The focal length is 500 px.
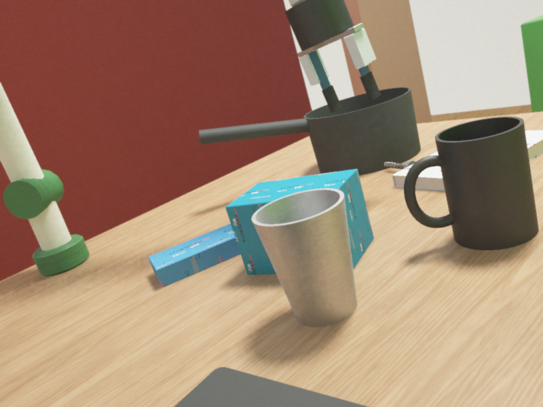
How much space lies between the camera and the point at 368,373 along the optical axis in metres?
0.321

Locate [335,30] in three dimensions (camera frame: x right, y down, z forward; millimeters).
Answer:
(73, -196, 569)

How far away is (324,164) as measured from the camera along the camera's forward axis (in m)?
0.784

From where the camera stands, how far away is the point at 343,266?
37.7cm

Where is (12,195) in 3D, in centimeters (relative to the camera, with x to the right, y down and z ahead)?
(-34.7, -1.1, 67.3)

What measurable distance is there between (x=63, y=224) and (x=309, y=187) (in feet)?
1.350

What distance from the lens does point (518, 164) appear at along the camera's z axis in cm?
40.4

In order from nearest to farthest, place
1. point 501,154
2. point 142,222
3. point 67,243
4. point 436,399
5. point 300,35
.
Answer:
point 436,399 → point 501,154 → point 300,35 → point 67,243 → point 142,222

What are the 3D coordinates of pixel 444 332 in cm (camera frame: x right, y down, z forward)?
(11.7, 8.7, 33.9)

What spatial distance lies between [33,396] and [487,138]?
1.377 ft

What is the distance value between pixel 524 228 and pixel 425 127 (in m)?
0.528

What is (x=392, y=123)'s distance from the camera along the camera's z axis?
72.6cm

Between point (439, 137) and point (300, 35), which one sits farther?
point (300, 35)

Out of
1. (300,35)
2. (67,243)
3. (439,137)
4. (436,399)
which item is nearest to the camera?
(436,399)

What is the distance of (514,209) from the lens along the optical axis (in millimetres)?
412

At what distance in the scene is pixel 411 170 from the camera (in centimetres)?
43.5

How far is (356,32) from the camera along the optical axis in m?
0.567

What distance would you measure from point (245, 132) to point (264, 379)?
49.2cm

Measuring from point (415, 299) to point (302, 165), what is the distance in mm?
542

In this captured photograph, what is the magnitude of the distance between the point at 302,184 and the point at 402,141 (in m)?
0.301

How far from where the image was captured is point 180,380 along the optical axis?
0.373 m

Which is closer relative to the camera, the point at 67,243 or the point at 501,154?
the point at 501,154

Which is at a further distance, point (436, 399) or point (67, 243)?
point (67, 243)
